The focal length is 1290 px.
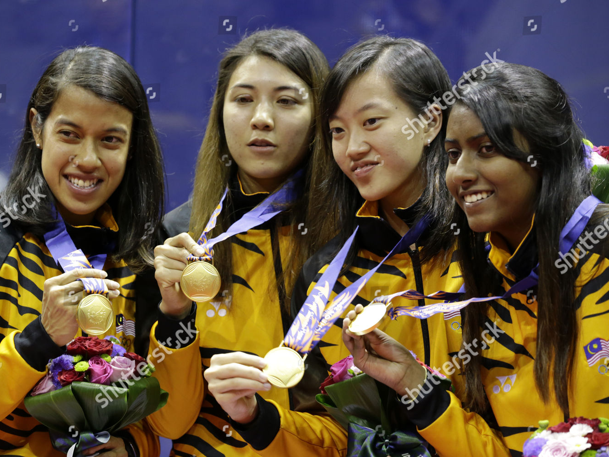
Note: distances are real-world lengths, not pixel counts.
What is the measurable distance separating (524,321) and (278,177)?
1.71 meters

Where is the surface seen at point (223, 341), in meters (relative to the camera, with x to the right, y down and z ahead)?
(-0.29, 0.40, 4.62)

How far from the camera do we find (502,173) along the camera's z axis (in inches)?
140

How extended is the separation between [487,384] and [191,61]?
3719 millimetres

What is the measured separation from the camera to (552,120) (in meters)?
3.60

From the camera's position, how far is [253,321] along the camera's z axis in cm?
462

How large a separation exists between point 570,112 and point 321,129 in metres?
1.14

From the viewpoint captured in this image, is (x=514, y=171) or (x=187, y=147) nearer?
(x=514, y=171)

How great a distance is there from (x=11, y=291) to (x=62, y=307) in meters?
0.49

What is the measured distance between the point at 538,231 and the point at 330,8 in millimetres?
3346

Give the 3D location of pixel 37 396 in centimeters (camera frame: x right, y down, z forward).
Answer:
(-83, 52, 400)

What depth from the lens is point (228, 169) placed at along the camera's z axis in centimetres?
522

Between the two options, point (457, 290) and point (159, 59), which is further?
point (159, 59)

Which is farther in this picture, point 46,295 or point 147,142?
point 147,142

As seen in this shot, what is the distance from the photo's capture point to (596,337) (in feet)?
11.0

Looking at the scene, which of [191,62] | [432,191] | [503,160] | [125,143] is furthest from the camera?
[191,62]

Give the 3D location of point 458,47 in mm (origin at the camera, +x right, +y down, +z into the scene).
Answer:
(748, -882, 6270)

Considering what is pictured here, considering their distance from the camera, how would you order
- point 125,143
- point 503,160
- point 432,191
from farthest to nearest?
point 125,143
point 432,191
point 503,160

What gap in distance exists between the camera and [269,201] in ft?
15.8

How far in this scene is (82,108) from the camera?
4.79 metres

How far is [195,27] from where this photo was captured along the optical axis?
7.02 metres

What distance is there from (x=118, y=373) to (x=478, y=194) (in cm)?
127

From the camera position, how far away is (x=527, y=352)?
3.62 m
